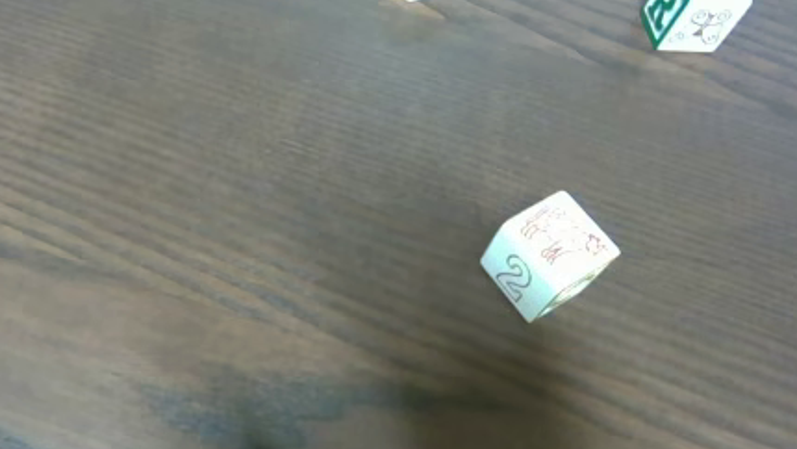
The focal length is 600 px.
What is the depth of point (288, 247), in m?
0.229
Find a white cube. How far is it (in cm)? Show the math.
Pixel: (547, 255)
Edges: (504, 292), (587, 216)
Span in the image = √((587 − 504)² + (292 − 216)²) = 113 px
True span ≈ 3.9 cm
Distance from the camera = focal length × true span ÷ span in the image = 600 × 3.9 ÷ 113 = 20.7 cm
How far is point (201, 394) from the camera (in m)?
0.202
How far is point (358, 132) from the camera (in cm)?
25.7
